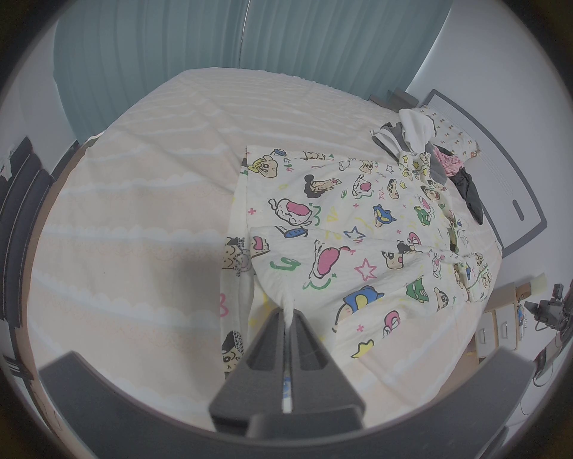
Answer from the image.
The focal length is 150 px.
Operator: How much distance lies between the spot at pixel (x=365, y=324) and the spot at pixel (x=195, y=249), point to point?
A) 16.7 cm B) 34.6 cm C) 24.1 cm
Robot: A) 16.7 cm
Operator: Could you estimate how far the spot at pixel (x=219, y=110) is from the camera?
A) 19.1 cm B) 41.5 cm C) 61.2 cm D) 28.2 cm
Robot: D) 28.2 cm
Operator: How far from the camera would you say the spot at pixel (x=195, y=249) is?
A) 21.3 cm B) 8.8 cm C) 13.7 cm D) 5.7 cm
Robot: C) 13.7 cm
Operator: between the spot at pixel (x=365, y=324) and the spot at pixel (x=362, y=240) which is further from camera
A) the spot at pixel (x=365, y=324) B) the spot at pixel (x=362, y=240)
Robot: B) the spot at pixel (x=362, y=240)
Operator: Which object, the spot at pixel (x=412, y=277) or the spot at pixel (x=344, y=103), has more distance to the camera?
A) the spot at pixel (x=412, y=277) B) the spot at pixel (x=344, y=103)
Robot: B) the spot at pixel (x=344, y=103)
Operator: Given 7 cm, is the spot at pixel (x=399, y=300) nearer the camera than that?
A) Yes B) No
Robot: B) No
